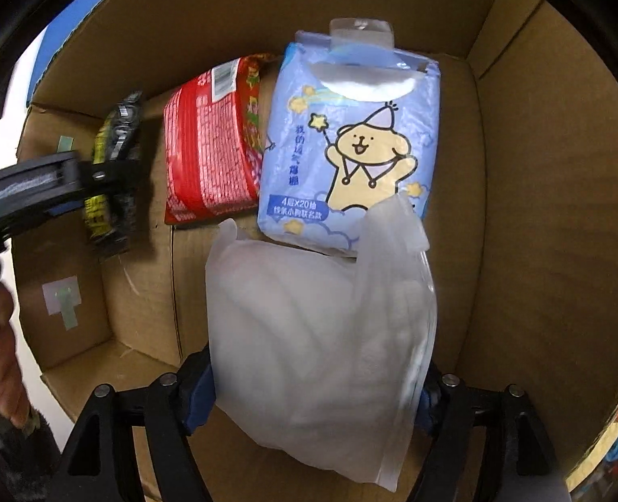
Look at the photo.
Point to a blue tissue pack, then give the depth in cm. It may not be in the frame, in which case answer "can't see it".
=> [350, 140], 8.6 cm
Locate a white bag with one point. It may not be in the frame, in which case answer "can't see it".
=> [322, 336]
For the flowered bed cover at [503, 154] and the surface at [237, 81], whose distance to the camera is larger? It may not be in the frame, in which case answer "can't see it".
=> can't see it
